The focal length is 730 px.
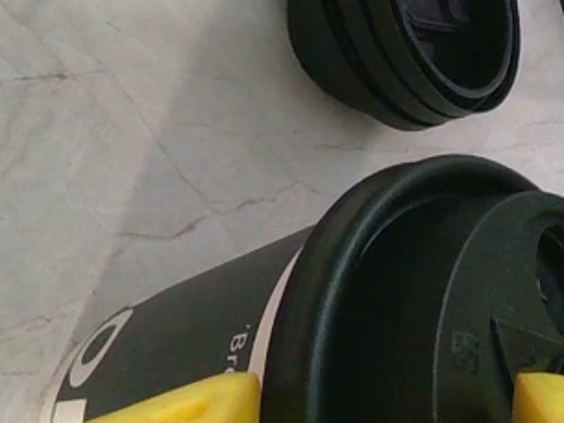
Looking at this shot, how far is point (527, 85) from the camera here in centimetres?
35.6

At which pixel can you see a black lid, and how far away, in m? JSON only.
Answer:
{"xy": [448, 342], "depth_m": 0.093}

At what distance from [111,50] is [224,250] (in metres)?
0.066

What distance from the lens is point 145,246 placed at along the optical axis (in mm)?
205

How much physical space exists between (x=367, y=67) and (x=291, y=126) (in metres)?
0.034

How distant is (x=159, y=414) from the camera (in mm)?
84

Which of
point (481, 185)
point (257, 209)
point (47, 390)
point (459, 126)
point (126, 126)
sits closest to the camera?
point (481, 185)

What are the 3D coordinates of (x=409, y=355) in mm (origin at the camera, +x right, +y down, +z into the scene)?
(17, 18, 94)

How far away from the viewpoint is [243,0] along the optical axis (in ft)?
0.799

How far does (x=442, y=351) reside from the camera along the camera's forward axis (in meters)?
0.092

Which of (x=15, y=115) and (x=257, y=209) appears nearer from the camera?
(x=15, y=115)

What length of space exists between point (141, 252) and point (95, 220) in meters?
0.015

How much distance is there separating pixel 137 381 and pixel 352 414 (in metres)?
0.054

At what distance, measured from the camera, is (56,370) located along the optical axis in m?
0.184

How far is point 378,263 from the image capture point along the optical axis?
107 mm

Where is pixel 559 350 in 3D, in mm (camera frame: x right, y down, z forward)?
(43, 22, 110)

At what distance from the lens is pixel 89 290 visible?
0.634 ft

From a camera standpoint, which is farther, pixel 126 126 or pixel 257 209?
pixel 257 209
